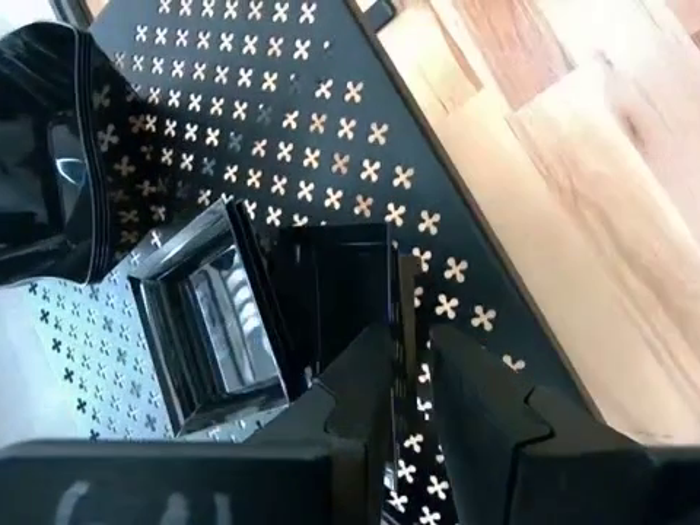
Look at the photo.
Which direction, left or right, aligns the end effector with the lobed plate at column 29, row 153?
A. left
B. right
A.
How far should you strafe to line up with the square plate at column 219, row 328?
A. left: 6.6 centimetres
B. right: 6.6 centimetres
A.
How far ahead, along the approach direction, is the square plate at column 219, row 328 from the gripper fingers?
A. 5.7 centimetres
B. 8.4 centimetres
A.
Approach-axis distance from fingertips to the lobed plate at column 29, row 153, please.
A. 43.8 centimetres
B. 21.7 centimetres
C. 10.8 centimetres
C.
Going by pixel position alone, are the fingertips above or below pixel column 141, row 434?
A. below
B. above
B.
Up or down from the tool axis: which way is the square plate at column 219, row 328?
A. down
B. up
A.
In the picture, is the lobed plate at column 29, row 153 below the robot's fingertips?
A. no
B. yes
A.
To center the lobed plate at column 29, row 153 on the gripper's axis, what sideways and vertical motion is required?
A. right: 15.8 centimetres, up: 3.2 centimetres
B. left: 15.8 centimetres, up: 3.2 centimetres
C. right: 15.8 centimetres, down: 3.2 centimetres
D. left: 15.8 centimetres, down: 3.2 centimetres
B.
